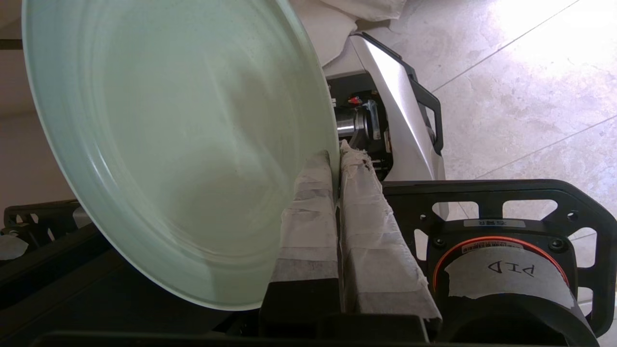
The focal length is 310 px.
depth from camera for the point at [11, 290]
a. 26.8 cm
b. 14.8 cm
a. 26.8 cm
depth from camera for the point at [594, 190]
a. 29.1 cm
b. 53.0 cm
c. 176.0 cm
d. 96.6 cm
d. 96.6 cm
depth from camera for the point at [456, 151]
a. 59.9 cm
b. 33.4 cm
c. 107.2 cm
c. 107.2 cm
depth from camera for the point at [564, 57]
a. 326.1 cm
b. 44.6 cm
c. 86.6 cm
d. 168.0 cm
c. 86.6 cm
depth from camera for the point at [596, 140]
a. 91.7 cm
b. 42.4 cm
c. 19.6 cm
a. 91.7 cm
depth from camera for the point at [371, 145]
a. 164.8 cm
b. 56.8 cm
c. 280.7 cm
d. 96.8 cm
d. 96.8 cm
